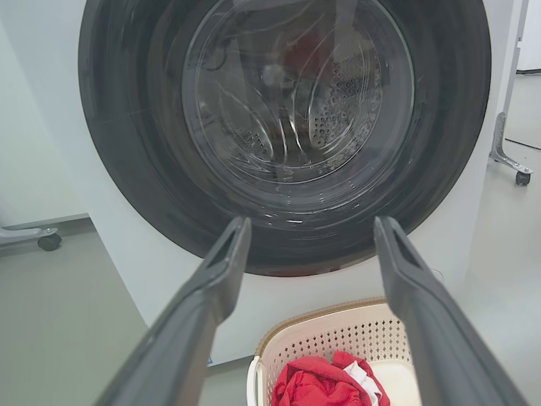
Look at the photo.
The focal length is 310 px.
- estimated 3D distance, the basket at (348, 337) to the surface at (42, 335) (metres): 0.720
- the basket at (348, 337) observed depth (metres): 0.531
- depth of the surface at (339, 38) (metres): 0.399
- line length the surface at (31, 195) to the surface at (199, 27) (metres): 1.213
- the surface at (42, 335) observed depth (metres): 0.772
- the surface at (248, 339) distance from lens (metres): 0.608
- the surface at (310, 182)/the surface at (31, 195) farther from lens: surface at (31, 195)
